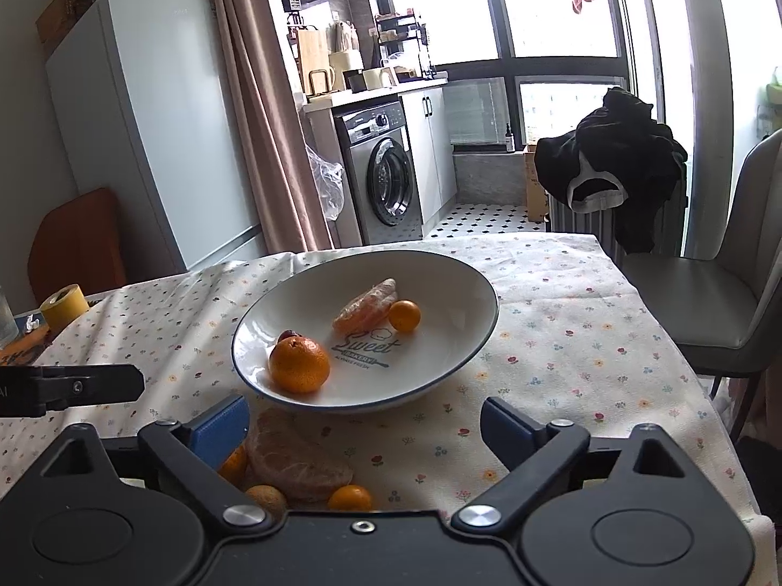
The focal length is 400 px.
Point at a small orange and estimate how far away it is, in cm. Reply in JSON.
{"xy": [403, 314], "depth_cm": 32.0}
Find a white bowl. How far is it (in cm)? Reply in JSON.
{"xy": [385, 367], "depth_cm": 29.4}
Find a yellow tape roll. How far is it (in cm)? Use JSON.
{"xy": [65, 304], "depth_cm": 48.2}
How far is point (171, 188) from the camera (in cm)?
94.8
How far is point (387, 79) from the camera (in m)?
1.818
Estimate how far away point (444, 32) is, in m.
2.259
